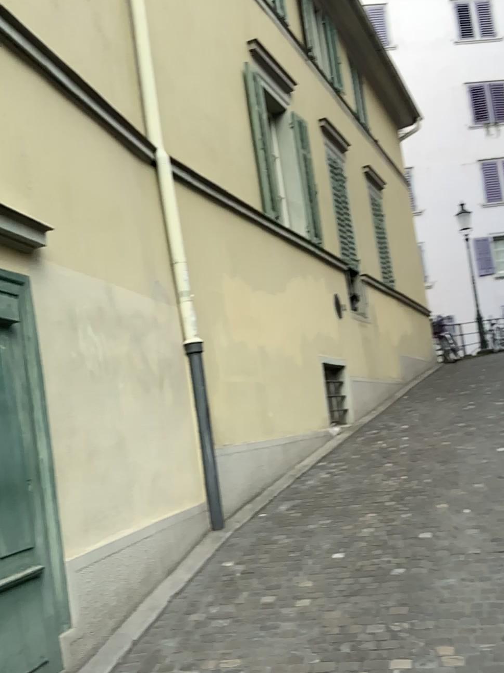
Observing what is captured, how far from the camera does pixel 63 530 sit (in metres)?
3.91

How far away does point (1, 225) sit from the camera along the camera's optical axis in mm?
3750

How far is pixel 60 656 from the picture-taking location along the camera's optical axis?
364 cm

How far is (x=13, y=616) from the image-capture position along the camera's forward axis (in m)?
3.33

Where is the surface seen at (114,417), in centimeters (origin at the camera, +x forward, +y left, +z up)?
(476, 78, -46)

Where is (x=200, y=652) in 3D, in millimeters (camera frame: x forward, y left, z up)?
(3810, 238, -1457)

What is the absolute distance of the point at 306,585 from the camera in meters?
4.56

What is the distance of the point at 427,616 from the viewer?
3856 mm

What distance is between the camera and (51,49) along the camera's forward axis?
494cm

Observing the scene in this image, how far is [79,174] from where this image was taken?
15.9 ft

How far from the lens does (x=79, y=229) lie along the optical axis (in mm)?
4722
